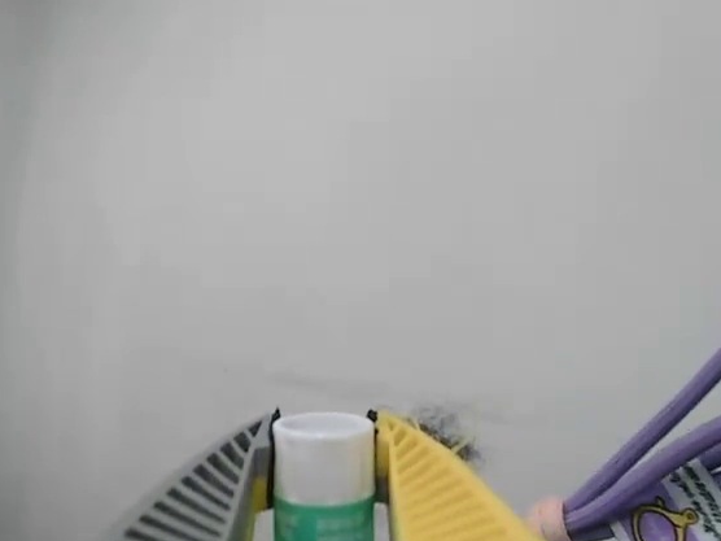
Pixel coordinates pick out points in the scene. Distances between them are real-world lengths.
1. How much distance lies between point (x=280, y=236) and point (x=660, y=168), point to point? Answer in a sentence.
The estimated distance from point (x=660, y=168) to point (x=280, y=236) is 536 mm.
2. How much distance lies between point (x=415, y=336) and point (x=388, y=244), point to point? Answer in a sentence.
The estimated distance from point (x=388, y=244) to point (x=415, y=336) is 140 mm.
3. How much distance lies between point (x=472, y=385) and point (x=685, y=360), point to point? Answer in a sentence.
The estimated distance from point (x=685, y=360) to point (x=472, y=385) is 240 mm.
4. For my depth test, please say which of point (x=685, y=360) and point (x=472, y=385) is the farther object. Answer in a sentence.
Between point (x=472, y=385) and point (x=685, y=360), the one that lies farther from the camera is point (x=472, y=385).
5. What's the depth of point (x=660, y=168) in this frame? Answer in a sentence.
Point (x=660, y=168) lies at roughly 661 mm from the camera.
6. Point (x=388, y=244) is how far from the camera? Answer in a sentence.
The depth at point (x=388, y=244) is 862 mm.
